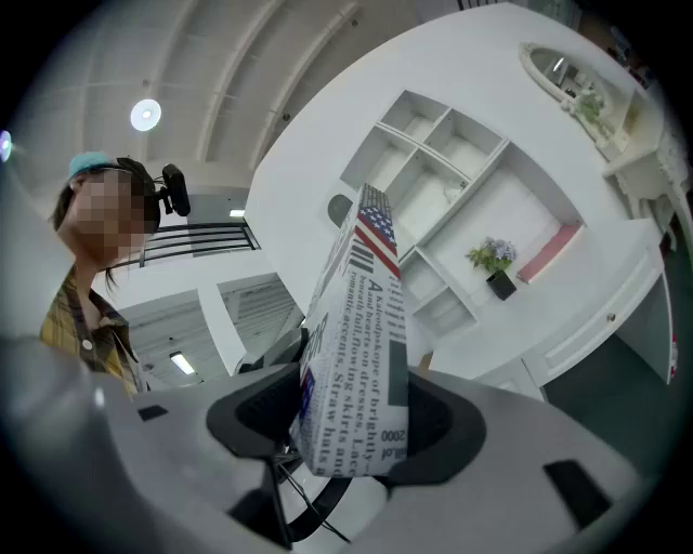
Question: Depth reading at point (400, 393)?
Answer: 2.7 inches

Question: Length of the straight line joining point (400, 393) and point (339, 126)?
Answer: 15.8 inches

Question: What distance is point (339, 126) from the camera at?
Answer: 9.9 inches

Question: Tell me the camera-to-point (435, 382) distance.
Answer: 2.4 inches

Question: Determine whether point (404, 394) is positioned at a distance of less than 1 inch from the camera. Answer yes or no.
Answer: no

